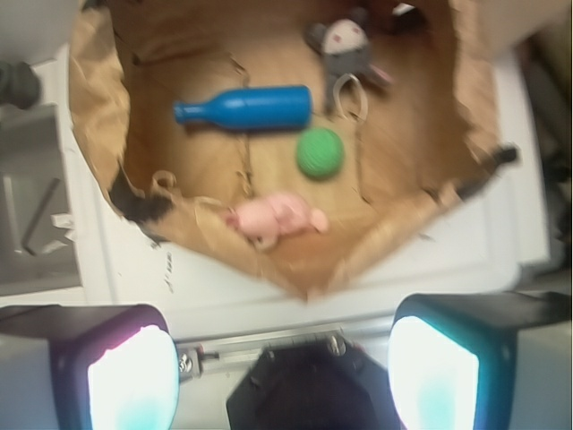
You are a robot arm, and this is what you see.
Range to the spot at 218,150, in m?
0.276m
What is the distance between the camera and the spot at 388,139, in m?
0.271m
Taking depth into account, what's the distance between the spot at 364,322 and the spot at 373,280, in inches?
1.5in
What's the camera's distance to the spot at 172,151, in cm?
27.6cm
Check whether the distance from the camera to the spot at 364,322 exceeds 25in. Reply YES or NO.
NO
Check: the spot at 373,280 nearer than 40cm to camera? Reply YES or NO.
YES
